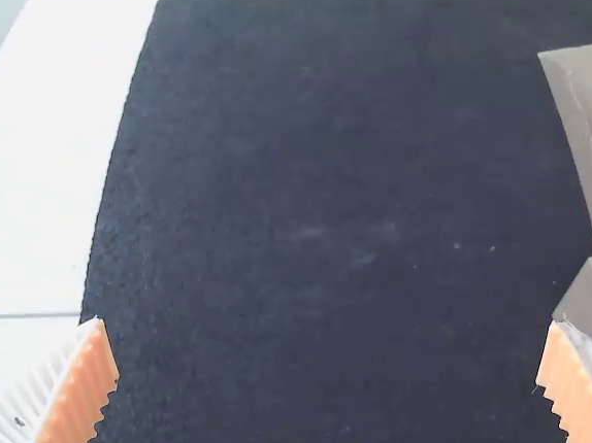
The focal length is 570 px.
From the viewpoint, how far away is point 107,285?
41.8cm

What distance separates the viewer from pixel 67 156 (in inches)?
19.99

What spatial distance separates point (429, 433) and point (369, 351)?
0.069 m

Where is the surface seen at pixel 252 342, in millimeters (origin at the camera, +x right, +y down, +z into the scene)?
(-30, 82, 381)

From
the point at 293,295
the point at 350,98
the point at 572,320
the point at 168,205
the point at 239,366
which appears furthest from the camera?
the point at 350,98

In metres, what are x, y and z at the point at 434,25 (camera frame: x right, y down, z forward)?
(0.141, -0.206, 0.546)

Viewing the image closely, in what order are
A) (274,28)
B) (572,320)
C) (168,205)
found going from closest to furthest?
1. (572,320)
2. (168,205)
3. (274,28)

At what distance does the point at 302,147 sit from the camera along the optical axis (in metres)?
0.470

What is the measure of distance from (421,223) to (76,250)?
280mm

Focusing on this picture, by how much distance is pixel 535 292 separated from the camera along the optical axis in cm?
37.5

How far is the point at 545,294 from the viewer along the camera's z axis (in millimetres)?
373

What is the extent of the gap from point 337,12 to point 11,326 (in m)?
0.450

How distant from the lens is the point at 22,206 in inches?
18.97

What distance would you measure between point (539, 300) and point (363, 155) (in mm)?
184

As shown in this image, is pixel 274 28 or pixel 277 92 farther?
pixel 274 28

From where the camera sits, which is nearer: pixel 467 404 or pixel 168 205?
pixel 467 404

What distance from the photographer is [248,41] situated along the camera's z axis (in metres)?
0.560

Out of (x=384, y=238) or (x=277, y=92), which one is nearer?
(x=384, y=238)

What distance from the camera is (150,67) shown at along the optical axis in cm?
56.0

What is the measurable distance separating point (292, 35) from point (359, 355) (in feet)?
1.123

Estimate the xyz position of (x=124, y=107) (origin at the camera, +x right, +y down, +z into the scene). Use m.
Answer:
(-0.171, -0.114, 0.530)

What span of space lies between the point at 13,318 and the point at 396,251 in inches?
12.52

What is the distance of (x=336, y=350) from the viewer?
0.371m
